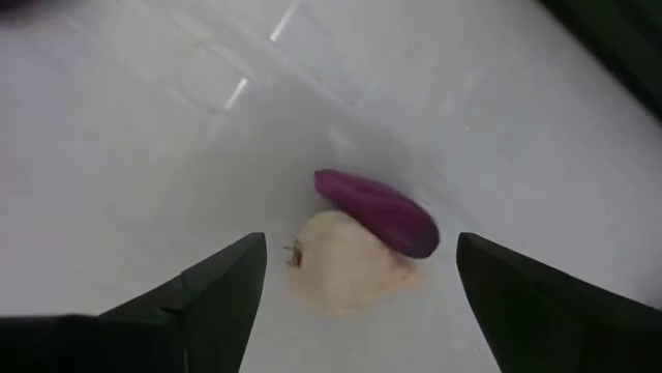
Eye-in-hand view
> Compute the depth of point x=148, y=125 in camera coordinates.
~14.2 cm
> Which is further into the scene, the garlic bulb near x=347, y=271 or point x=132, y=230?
Point x=132, y=230
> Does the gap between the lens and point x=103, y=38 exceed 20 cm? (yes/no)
No
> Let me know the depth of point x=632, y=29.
~15.1 cm
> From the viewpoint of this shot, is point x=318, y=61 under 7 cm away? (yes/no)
No
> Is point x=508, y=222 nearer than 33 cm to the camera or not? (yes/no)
Yes
